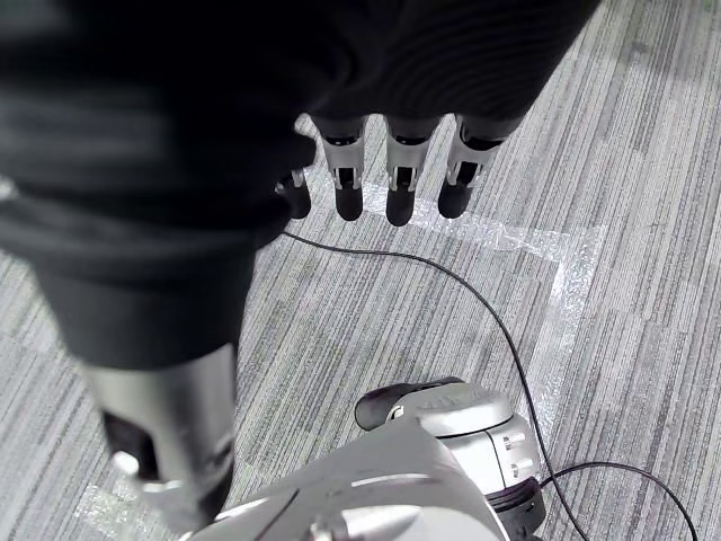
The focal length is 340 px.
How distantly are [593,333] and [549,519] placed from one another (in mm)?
312

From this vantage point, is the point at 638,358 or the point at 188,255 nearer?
the point at 188,255

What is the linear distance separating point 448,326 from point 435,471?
16.77 inches

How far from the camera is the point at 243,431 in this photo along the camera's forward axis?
59.9 cm

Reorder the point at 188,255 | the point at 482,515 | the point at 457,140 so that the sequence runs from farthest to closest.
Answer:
the point at 482,515 → the point at 457,140 → the point at 188,255

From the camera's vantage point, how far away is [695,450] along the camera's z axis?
1.765 feet

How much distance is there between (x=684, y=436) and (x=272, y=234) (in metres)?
0.78

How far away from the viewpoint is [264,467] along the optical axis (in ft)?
1.91

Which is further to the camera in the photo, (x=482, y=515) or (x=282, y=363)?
(x=282, y=363)

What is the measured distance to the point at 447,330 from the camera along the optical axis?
0.61m

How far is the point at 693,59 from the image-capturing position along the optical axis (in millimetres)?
710

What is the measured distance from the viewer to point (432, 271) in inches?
25.05

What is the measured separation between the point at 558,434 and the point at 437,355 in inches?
8.94

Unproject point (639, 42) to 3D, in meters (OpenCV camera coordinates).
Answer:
(0.633, -0.530, 0.728)

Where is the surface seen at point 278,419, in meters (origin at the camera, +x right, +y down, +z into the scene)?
(-0.127, 0.240, 0.598)

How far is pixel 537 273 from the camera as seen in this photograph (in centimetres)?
62.2

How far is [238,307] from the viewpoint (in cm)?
7.7

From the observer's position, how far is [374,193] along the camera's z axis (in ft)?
2.25

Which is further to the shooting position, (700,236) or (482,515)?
(700,236)

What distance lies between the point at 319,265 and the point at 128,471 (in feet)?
1.85

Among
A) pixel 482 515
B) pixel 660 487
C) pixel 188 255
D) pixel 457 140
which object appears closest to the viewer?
pixel 188 255

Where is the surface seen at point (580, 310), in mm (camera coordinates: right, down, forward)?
(407, 48, 602)

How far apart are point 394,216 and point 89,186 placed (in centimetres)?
18.9
